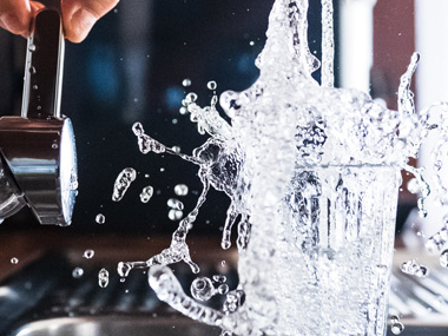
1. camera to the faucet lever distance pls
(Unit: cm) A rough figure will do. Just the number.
69
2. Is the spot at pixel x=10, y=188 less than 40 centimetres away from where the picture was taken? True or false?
False
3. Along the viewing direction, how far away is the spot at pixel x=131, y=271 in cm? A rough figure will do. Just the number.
96
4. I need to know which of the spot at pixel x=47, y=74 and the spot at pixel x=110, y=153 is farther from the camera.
spot at pixel x=110, y=153
